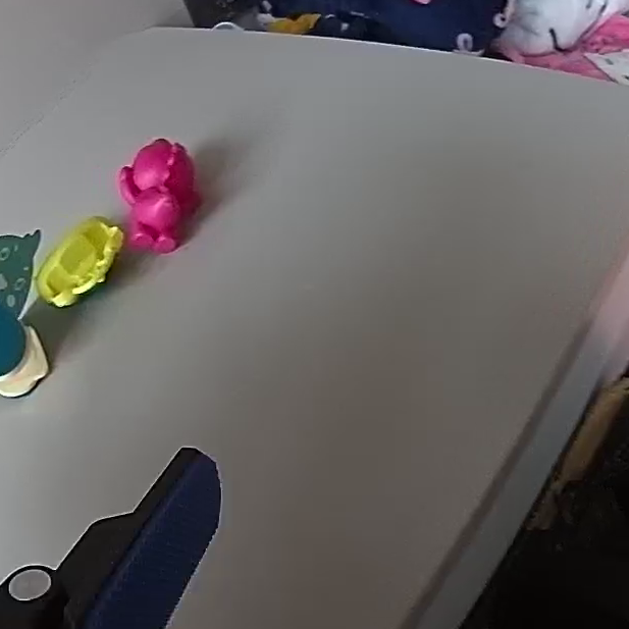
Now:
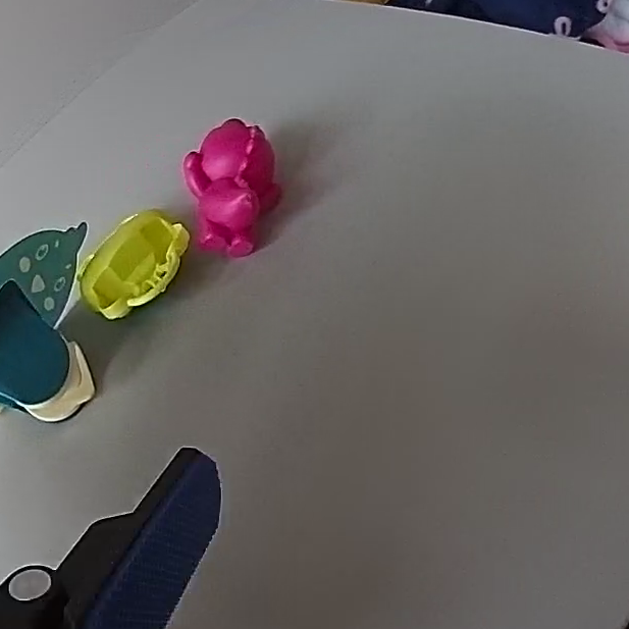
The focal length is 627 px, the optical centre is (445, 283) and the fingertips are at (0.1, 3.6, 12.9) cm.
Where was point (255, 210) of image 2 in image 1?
[176, 211]
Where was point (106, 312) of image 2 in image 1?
[56, 301]
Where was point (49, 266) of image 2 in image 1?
[10, 267]
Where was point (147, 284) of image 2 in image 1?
[88, 276]
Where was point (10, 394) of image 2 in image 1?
out of view
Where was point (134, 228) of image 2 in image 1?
[79, 233]
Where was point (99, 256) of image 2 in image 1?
[51, 256]
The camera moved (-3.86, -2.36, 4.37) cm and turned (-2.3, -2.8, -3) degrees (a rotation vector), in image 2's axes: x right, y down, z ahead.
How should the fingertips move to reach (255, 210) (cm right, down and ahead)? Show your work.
In image 1: (176, 211)
Lens distortion: too large to triangulate
Estimated depth ≈ 24.9 cm
Right of the camera ≈ -7.8 cm
Down from the camera ≈ -3.0 cm
From the fingertips = (right, down, depth) − fingertips = (-7.8, -3.0, 24.9) − (0.1, 3.6, 12.9) = (-7.9, -6.6, 12.0) cm
Between the fingers? no
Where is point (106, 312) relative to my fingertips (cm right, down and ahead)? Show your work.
In image 1: (56, 301)
Lens distortion: too large to triangulate
Estimated depth ≈ 22.9 cm
Right of the camera ≈ -13.9 cm
Down from the camera ≈ 1.2 cm
From the fingertips = (right, down, depth) − fingertips = (-13.9, 1.2, 22.9) − (0.1, 3.6, 12.9) = (-14.0, -2.4, 10.0) cm
Between the fingers? no
